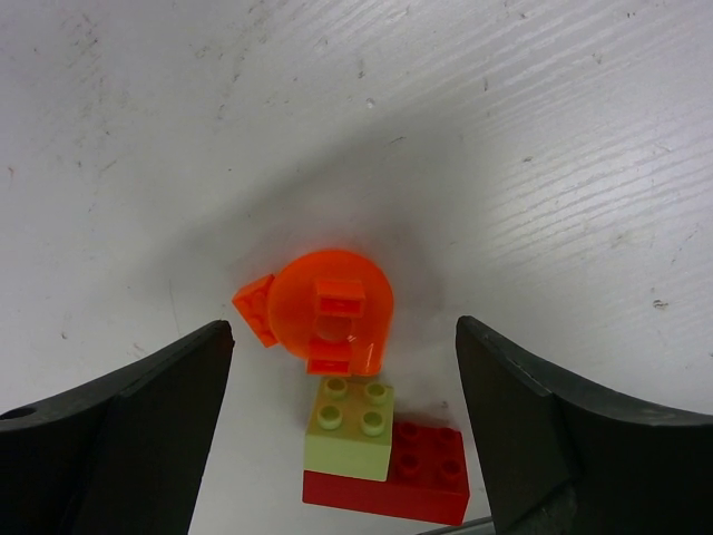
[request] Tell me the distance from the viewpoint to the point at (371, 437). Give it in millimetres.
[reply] 159 millimetres
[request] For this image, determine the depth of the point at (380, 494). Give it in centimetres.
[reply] 16.8 centimetres
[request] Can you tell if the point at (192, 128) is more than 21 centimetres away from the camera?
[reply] nope
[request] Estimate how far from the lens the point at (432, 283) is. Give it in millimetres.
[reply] 162 millimetres
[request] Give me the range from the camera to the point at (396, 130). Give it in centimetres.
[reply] 14.0 centimetres
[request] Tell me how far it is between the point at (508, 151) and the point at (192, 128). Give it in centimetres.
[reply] 10.4 centimetres
